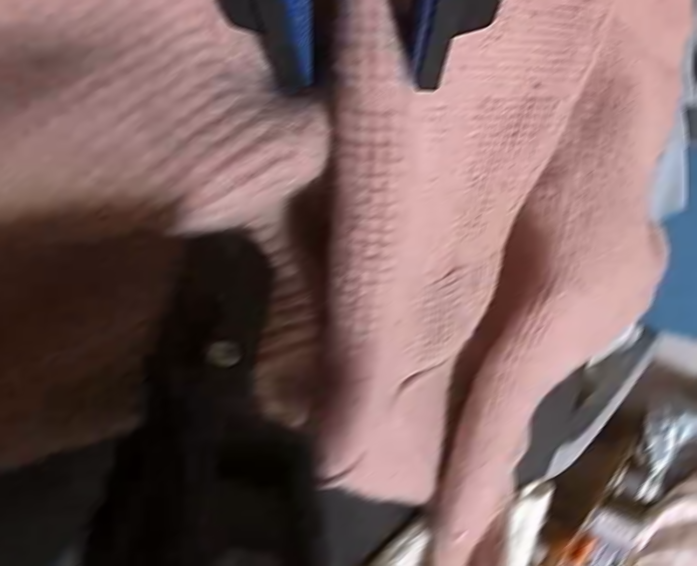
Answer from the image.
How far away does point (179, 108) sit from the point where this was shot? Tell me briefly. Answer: Measured from the camera, point (179, 108) is 0.109 m away.
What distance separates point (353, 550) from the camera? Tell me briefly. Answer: Relative to the camera, point (353, 550) sits at a depth of 0.281 m.
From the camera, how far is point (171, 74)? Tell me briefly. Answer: From the viewpoint of this photo, point (171, 74) is 0.106 m away.
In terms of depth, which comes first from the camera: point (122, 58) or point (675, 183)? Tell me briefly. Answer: Between point (122, 58) and point (675, 183), the one that comes first in depth is point (122, 58).
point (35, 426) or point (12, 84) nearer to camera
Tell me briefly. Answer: From the camera's viewpoint, the closer of point (35, 426) and point (12, 84) is point (12, 84).
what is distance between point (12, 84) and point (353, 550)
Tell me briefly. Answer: Taking depth into account, point (12, 84) and point (353, 550) are 0.279 m apart.
